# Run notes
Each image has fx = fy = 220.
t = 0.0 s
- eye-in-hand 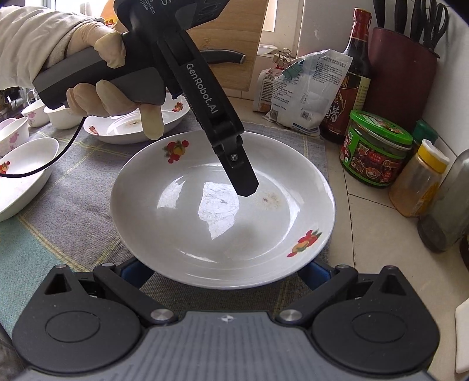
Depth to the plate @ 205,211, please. Its depth is about 175 mm.
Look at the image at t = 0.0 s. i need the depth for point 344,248 It's roughly 191 mm from the lens.
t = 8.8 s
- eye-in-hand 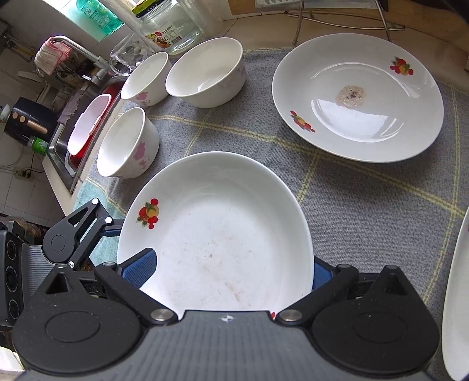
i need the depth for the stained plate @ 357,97 It's roughly 182 mm from the lens.
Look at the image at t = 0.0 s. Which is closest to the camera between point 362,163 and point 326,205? Point 326,205 is closest.
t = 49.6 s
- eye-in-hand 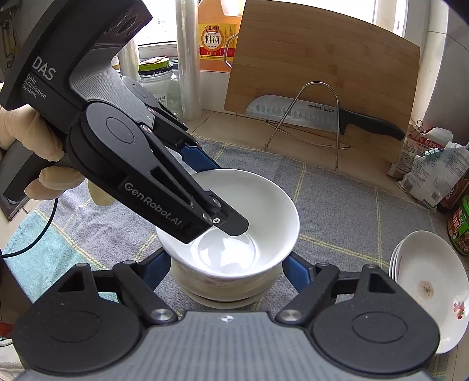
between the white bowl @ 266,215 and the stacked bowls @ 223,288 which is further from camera Farther: the white bowl
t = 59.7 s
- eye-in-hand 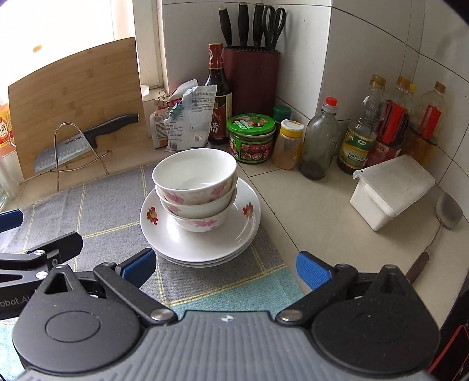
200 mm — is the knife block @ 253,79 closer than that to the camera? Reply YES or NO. NO
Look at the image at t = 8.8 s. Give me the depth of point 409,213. 139 mm from the camera.
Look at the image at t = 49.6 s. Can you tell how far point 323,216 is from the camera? Depth: 298 mm.
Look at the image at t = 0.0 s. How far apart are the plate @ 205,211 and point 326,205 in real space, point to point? About 93 mm apart.
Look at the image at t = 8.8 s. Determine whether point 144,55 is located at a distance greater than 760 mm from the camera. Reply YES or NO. NO
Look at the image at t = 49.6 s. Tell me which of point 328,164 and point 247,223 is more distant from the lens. That's point 328,164.
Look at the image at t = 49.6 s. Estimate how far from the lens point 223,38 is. Estimated at 384 mm.
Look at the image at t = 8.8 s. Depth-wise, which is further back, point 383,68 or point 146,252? My answer is point 383,68.
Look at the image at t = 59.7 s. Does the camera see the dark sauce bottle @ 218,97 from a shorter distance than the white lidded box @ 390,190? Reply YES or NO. NO
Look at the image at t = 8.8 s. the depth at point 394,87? It's roughly 161 mm from the lens.
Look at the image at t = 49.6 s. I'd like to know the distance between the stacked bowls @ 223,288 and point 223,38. I'd say 484 mm.
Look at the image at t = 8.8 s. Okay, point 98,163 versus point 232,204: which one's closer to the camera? Looks like point 232,204.
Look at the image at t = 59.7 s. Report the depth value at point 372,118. It's about 355 mm away.
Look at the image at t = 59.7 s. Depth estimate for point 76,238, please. I'd say 133 mm.
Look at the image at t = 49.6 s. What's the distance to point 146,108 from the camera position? Estimated at 137 mm.
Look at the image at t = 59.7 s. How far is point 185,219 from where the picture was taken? Point 185,219 sits about 274 mm away.
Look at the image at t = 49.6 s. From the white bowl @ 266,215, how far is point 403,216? Roughly 307 mm in a straight line.
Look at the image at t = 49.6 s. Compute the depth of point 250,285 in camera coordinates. About 135 mm.
